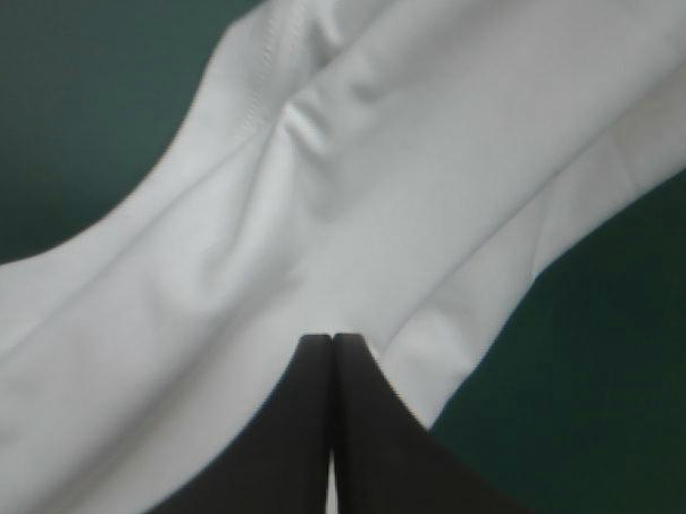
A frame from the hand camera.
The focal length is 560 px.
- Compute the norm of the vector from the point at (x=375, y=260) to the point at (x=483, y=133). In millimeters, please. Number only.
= 65
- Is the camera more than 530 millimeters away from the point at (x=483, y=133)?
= No
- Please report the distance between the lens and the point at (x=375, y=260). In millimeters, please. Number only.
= 204
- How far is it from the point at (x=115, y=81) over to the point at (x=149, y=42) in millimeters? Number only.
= 17
